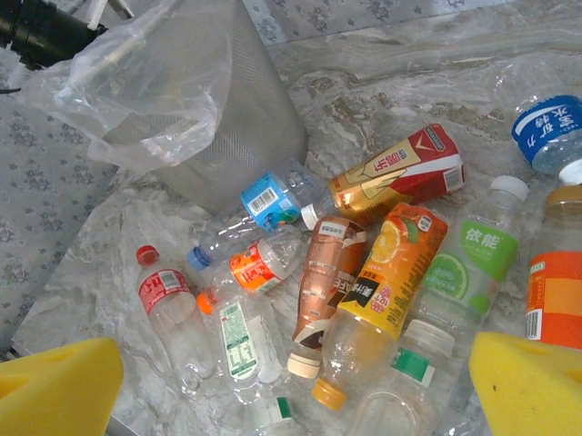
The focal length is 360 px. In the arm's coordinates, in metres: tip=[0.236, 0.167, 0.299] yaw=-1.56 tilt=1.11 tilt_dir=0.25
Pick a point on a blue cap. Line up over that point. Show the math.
Blue cap: pixel (199, 259)
Going straight down, the gripper lands at: (433, 425)
Offset right in the image ≈ -0.250 m
Offset up in the image ≈ 0.206 m
Image right, in the arm's axes = (cos(yaw), sin(yaw)) = (cos(-1.56), sin(-1.56)) = (0.011, -1.000)
Image up, in the arm's axes = (-sin(yaw), cos(yaw)) = (1.000, 0.011)
Move = offset right × image right + offset up × image up = -0.250 × (0.011, -1.000) + 0.206 × (1.000, 0.011) = (0.203, 0.252) m
Target = tip + move = (0.236, 0.167) + (0.203, 0.252) = (0.439, 0.419) m
Distance to move = √(0.203² + 0.252²) = 0.324 m
Lined up before the move (within 0.02 m)? 0.324 ≥ 0.02, so no
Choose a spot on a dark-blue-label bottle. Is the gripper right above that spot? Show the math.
Dark-blue-label bottle: pixel (550, 127)
Going straight down, the gripper lands at: (433, 425)
Offset right in the image ≈ 0.163 m
Offset up in the image ≈ 0.226 m
Image right, in the arm's axes = (cos(yaw), sin(yaw)) = (cos(-1.56), sin(-1.56)) = (0.011, -1.000)
Image up, in the arm's axes = (-sin(yaw), cos(yaw)) = (1.000, 0.011)
Move = offset right × image right + offset up × image up = 0.163 × (0.011, -1.000) + 0.226 × (1.000, 0.011) = (0.228, -0.161) m
Target = tip + move = (0.236, 0.167) + (0.228, -0.161) = (0.464, 0.006) m
Distance to move = √(0.228² + (-0.161)²) = 0.279 m
Lined up (within 0.02 m)? 0.279 ≥ 0.02, so no
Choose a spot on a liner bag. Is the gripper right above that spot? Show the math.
Liner bag: pixel (136, 91)
Going straight down, the gripper lands at: (433, 425)
Offset right in the image ≈ -0.152 m
Offset up in the image ≈ 0.239 m
Image right, in the arm's axes = (cos(yaw), sin(yaw)) = (cos(-1.56), sin(-1.56)) = (0.011, -1.000)
Image up, in the arm's axes = (-sin(yaw), cos(yaw)) = (1.000, 0.011)
Move = offset right × image right + offset up × image up = -0.152 × (0.011, -1.000) + 0.239 × (1.000, 0.011) = (0.237, 0.155) m
Target = tip + move = (0.236, 0.167) + (0.237, 0.155) = (0.473, 0.322) m
Distance to move = √(0.237² + 0.155²) = 0.283 m
Lined up (within 0.02 m)? 0.283 ≥ 0.02, so no
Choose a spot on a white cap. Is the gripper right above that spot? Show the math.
White cap: pixel (509, 187)
Going straight down, the gripper lands at: (433, 425)
Offset right in the image ≈ 0.116 m
Offset up in the image ≈ 0.187 m
Image right, in the arm's axes = (cos(yaw), sin(yaw)) = (cos(-1.56), sin(-1.56)) = (0.011, -1.000)
Image up, in the arm's axes = (-sin(yaw), cos(yaw)) = (1.000, 0.011)
Move = offset right × image right + offset up × image up = 0.116 × (0.011, -1.000) + 0.187 × (1.000, 0.011) = (0.188, -0.114) m
Target = tip + move = (0.236, 0.167) + (0.188, -0.114) = (0.424, 0.053) m
Distance to move = √(0.188² + (-0.114)²) = 0.220 m
Lined up (within 0.02 m)? 0.220 ≥ 0.02, so no
